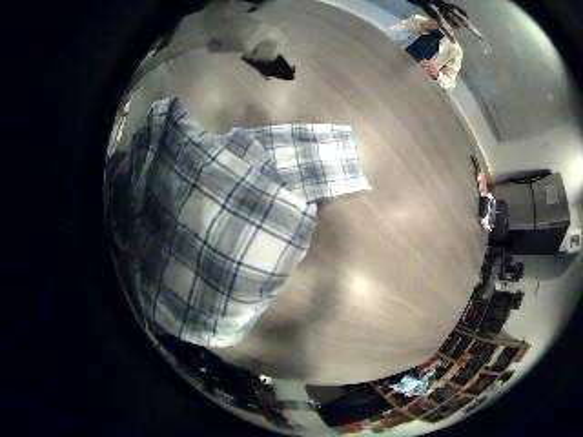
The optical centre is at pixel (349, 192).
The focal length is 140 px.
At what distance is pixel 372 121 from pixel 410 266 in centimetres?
31.9

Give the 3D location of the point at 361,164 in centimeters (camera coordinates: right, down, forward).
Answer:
(2.1, -4.9, 23.7)

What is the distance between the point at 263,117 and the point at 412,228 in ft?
1.132

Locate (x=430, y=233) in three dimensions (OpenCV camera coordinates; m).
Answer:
(0.196, 0.100, 0.293)

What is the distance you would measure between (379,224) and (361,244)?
49 millimetres

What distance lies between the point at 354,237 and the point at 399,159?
7.34 inches

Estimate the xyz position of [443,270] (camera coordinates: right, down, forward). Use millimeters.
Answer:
(267, 222, 307)

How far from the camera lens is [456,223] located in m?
0.355

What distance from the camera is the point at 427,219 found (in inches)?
11.49

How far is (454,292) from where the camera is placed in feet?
1.098

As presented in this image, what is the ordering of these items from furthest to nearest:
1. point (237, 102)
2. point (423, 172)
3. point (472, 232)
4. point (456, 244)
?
point (472, 232) → point (456, 244) → point (423, 172) → point (237, 102)

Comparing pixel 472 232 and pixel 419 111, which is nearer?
pixel 419 111

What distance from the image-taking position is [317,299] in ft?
0.572

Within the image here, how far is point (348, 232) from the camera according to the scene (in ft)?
0.691

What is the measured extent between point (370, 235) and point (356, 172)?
0.110 metres

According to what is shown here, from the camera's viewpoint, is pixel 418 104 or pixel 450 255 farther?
pixel 418 104

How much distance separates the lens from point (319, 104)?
219 millimetres

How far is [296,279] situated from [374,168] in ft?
0.734

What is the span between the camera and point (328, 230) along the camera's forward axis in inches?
7.81

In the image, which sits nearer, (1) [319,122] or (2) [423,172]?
(1) [319,122]

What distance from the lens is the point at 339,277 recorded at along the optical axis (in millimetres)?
194

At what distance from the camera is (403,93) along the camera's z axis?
334 mm

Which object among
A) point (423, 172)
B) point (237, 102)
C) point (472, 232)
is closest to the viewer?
point (237, 102)
